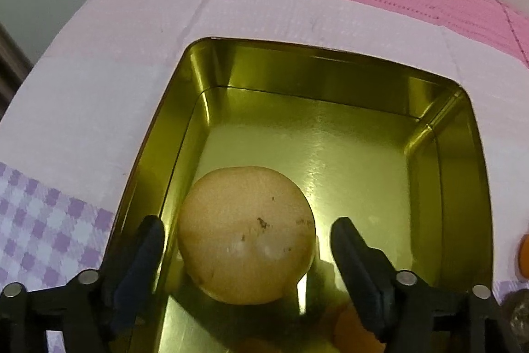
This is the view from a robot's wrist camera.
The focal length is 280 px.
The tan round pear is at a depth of 10.5 centimeters.
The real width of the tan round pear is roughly 6.0 centimeters.
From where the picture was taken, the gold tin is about 14.6 centimeters away.
